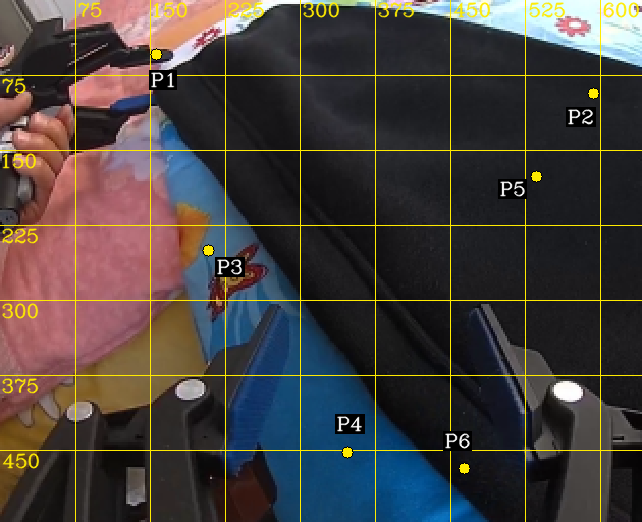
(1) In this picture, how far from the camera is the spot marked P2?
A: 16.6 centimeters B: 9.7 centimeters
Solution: A
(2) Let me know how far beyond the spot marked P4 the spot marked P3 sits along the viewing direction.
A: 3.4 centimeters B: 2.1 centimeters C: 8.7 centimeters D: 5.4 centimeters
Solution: C
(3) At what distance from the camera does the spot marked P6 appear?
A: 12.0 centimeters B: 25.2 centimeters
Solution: A
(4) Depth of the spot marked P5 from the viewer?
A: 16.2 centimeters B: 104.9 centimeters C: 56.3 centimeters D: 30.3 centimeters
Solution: A
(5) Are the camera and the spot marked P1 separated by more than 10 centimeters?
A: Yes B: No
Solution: A
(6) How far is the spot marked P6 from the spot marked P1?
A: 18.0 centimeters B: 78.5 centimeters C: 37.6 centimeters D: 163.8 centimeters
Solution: C
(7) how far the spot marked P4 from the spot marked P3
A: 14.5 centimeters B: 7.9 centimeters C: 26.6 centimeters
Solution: A
